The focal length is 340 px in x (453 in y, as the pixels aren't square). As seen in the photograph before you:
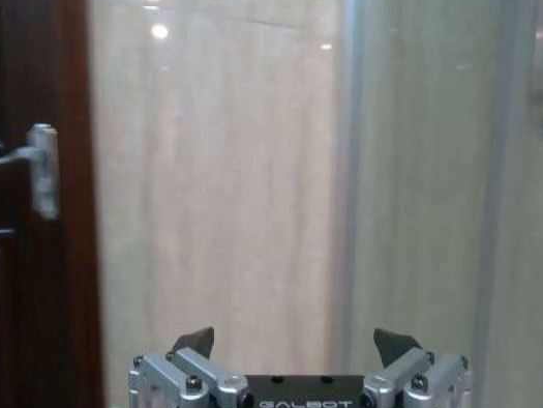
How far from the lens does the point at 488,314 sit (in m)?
0.891

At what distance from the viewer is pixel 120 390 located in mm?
668

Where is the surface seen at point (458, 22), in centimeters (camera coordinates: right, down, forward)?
(43.8, -31.6, 79.4)

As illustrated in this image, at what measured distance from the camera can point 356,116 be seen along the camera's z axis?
72.3 centimetres

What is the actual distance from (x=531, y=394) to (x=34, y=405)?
50.87 inches

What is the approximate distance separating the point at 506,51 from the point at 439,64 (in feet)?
0.720

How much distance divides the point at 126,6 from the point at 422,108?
2.054 feet

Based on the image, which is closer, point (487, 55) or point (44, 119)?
point (44, 119)

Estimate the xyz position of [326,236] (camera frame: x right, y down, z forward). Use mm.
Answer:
(124, 54, 747)

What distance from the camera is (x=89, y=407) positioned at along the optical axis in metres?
0.638

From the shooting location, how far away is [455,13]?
78.8 centimetres

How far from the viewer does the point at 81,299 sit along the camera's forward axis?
624 millimetres

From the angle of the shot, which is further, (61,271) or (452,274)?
(452,274)

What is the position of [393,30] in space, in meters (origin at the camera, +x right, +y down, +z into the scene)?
(0.271, -0.285, 0.755)

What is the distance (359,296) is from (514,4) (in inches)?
26.17

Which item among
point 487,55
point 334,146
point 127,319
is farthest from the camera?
point 487,55

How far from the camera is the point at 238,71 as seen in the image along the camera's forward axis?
679mm

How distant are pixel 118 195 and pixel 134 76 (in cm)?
16.7

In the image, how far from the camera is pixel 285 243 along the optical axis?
28.55 inches

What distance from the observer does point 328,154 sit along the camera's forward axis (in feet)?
2.410

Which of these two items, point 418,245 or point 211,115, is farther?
point 418,245

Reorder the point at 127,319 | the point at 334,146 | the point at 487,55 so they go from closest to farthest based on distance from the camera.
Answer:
1. the point at 127,319
2. the point at 334,146
3. the point at 487,55

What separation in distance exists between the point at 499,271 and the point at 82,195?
1000 millimetres
